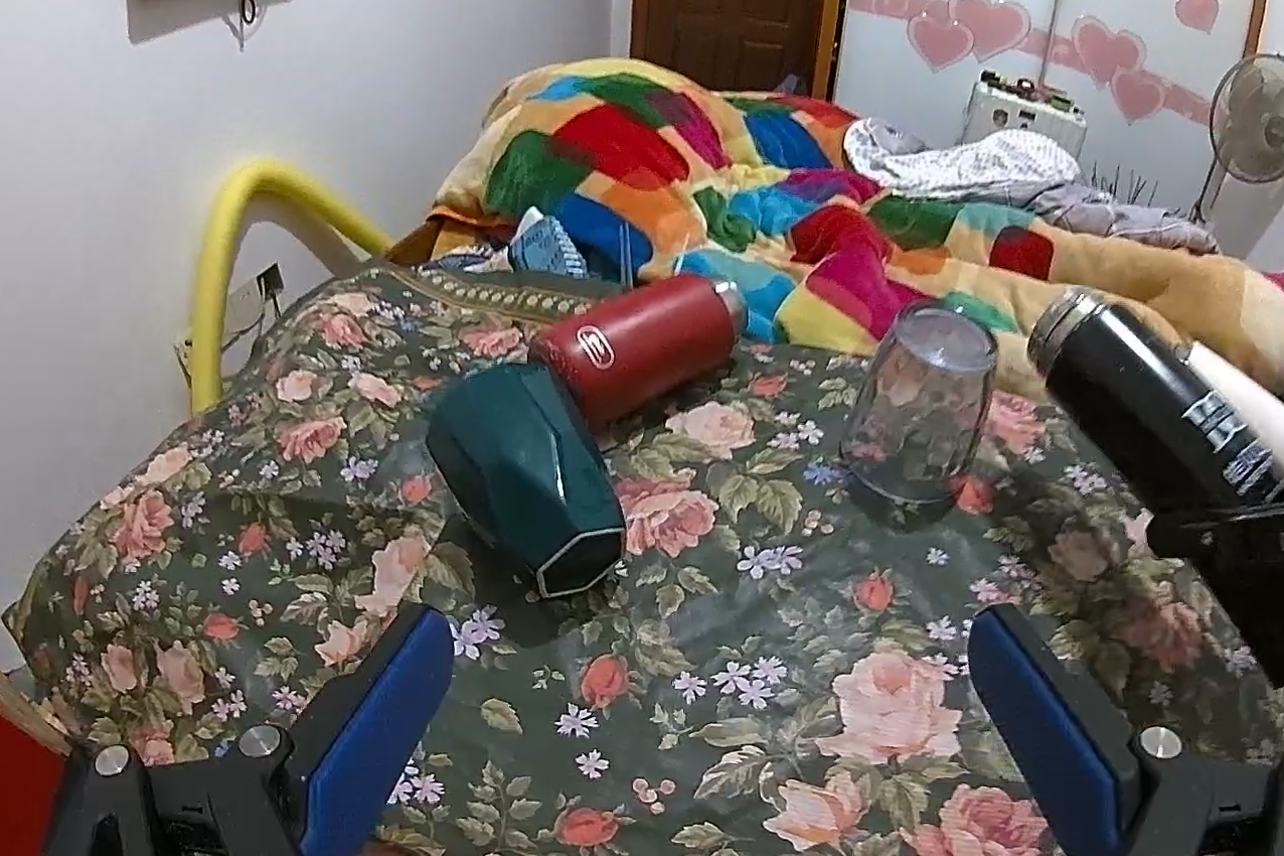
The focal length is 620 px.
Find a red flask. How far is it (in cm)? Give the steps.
Location: (640, 350)
Opposite edges: (617, 293), (671, 391)
Span in pixels = sqrt((671 - 617)**2 + (391 - 293)**2) = 112 px
Physical span ~ 6.2 cm
Depth = focal length * physical span / span in pixels = 620 * 6.2 / 112 = 34.3 cm
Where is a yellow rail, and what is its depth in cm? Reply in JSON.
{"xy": [213, 253], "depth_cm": 85.6}
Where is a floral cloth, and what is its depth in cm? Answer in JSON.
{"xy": [710, 622], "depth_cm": 25.9}
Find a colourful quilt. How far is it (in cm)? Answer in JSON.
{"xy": [761, 189], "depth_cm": 85.9}
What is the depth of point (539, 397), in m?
0.263
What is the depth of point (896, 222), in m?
0.780
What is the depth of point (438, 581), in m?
0.264
